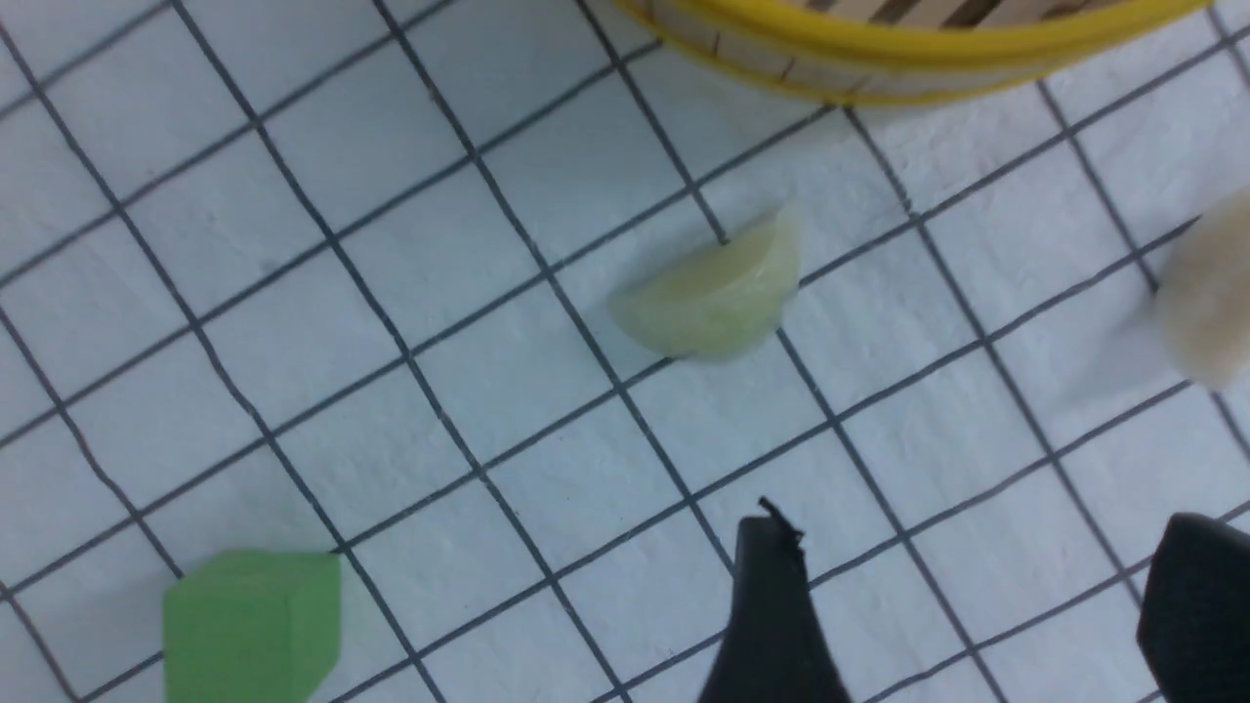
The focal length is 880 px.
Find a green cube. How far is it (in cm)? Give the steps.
Location: (254, 606)
Opposite edges: (163, 626), (340, 626)
Size in pixels = 340 − 163 = 177 px
Physical size ≈ 4.6 cm
Depth = focal length × physical size ÷ size in pixels = 880 × 4.6 ÷ 177 = 22.9 cm
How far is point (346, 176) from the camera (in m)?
0.249
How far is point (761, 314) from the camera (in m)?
0.233
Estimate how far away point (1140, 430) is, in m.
0.247
